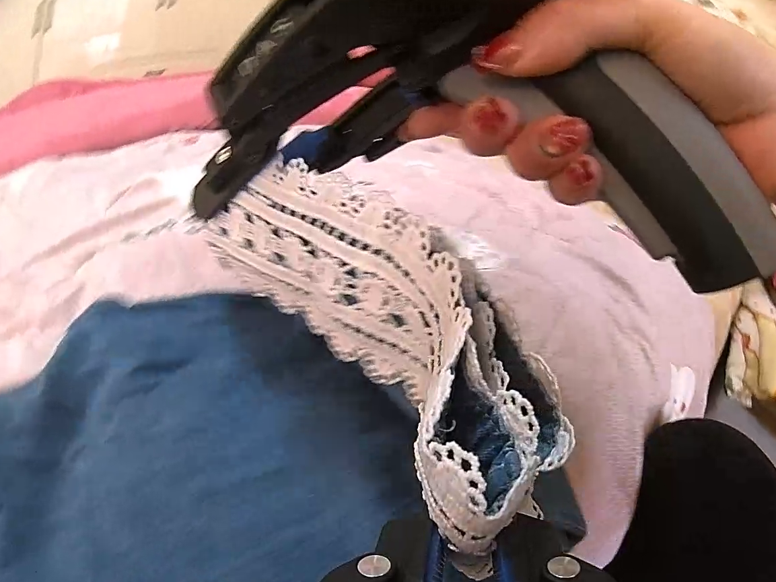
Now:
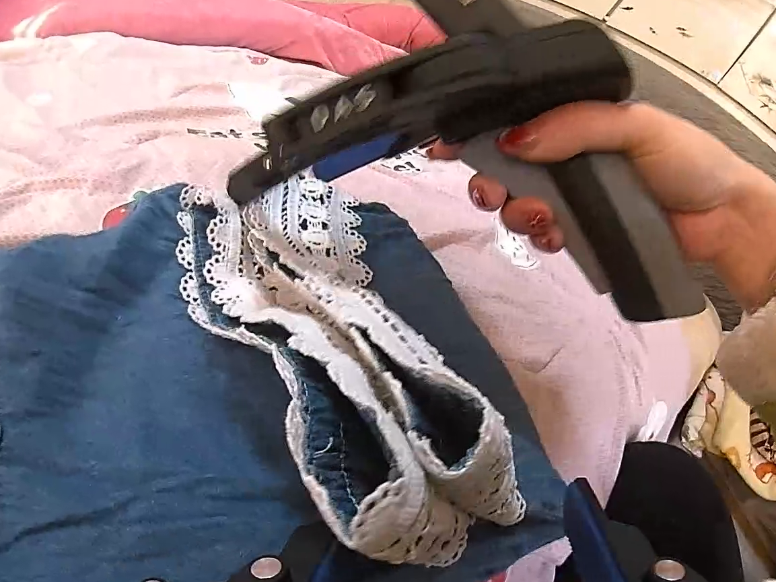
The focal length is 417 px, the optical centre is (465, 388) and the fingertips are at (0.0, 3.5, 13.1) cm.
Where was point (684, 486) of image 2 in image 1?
[726, 466]
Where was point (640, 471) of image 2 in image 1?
[666, 462]
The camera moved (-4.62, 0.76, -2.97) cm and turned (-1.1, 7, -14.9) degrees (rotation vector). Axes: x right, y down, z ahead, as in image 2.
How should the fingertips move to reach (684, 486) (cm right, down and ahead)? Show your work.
In image 1: (726, 466)
Lens distortion: noticeable, but triangulation still works here
Without the rotation = (726, 466) rotated by (1.1, -7, 14.9) degrees = (634, 507)
Disparity in x = 634 - 684 = -50 px
Pixels from centre = 634 - 465 = 169 px
Depth = (focal length * move right - pixels from centre * move ahead) / disparity = (417 * (-4.62) - 169 * (-2.97)) / (-50) = (-1926.54 - (-501.93)) / (-50) = -1424.61 / (-50) = 28.5 cm
Right of the camera: about 16.9 cm
Down from the camera: about 7.6 cm
Offset = (right, down, depth) - fingertips = (16.9, 7.6, 28.5) - (0.0, 3.5, 13.1) = (16.9, 4.1, 15.4) cm
Between the fingers? no
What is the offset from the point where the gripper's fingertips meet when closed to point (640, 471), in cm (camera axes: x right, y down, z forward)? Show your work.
In image 1: (666, 462)
Lens distortion: noticeable, but triangulation still works here
Without the rotation = (666, 462) rotated by (1.1, -7, 14.9) degrees = (583, 491)
Disparity in x = 583 - 640 = -57 px
Pixels from centre = 583 - 465 = 118 px
Depth = (focal length * move right - pixels from centre * move ahead) / disparity = (417 * (-4.62) - 118 * (-2.97)) / (-57) = (-1926.54 - (-350.46)) / (-57) = -1576.08 / (-57) = 27.7 cm
Right of the camera: about 12.6 cm
Down from the camera: about 6.0 cm
Offset = (right, down, depth) - fingertips = (12.6, 6.0, 27.7) - (0.0, 3.5, 13.1) = (12.6, 2.5, 14.6) cm
Between the fingers? no
